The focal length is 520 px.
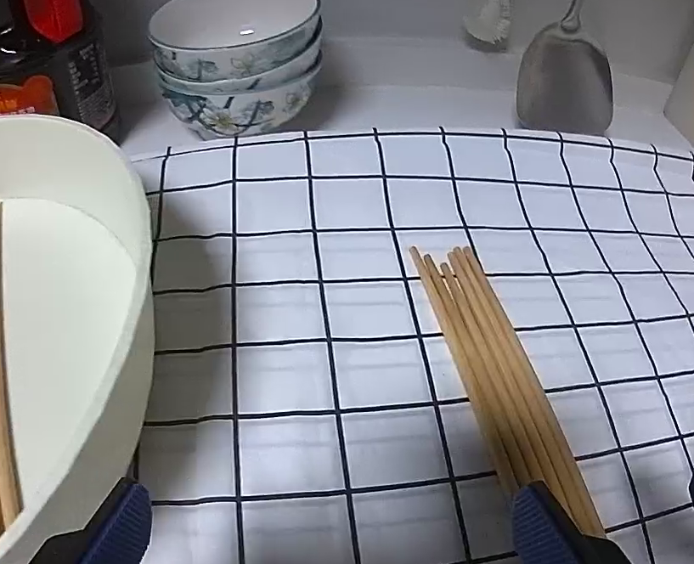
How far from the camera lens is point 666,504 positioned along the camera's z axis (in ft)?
0.692

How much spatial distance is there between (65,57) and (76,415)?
0.752 feet

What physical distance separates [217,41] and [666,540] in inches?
15.93

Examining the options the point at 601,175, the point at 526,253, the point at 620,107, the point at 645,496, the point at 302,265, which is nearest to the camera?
the point at 645,496

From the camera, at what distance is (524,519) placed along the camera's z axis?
103mm

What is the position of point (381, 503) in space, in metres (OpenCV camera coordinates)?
(0.015, 0.093, 0.207)

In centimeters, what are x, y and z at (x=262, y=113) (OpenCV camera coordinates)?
(-5.4, -11.1, 32.5)

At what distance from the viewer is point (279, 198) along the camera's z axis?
1.034 ft

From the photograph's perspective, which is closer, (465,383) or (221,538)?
(221,538)

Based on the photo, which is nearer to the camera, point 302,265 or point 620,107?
point 302,265

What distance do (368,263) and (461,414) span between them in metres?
0.101

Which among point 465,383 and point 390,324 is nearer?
point 465,383

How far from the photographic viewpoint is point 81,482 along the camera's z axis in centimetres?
13.8

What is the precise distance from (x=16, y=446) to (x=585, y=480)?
261 mm

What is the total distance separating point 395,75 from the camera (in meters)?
0.437

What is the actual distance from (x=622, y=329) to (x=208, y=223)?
254mm

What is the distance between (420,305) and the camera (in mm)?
280

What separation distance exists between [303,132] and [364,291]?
0.433 ft

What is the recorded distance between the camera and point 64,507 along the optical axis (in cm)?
13.0

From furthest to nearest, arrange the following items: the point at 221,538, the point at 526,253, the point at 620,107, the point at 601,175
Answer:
the point at 620,107 → the point at 601,175 → the point at 526,253 → the point at 221,538

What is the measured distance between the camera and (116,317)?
9.06 inches

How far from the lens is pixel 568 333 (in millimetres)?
276

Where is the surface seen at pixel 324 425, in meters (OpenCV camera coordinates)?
(-0.010, 0.064, 0.229)
